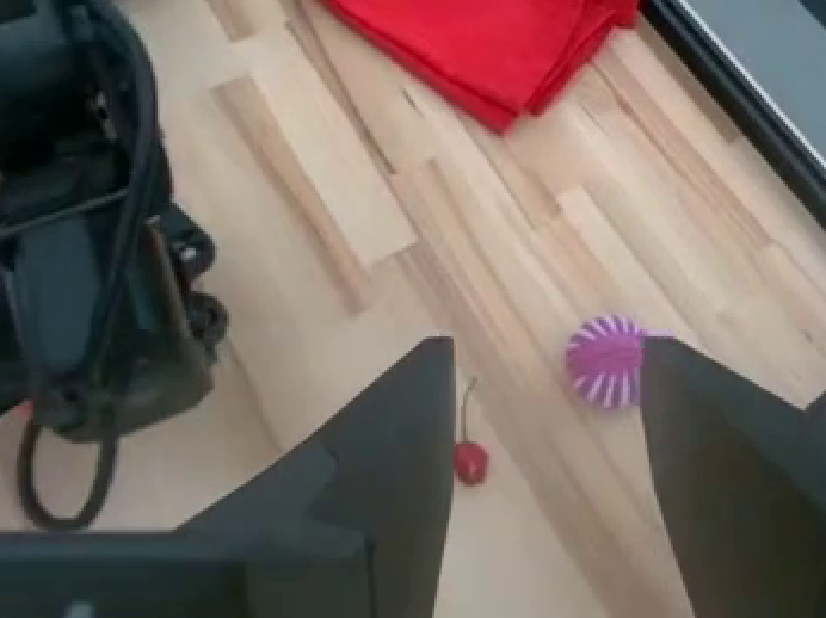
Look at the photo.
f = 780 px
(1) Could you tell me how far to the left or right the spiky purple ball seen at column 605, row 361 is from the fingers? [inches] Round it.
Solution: right: 2 inches
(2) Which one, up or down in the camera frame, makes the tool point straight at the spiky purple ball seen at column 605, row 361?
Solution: down
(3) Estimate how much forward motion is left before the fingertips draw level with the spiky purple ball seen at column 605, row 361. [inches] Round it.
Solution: 12 inches
